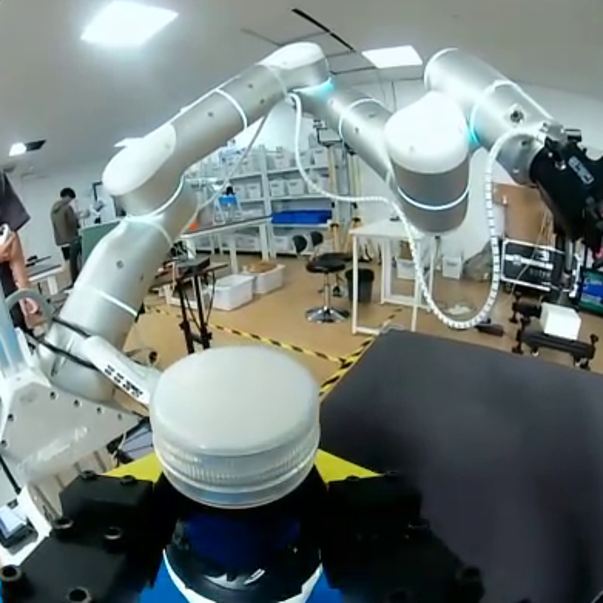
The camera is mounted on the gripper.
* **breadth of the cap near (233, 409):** 4.0 cm.
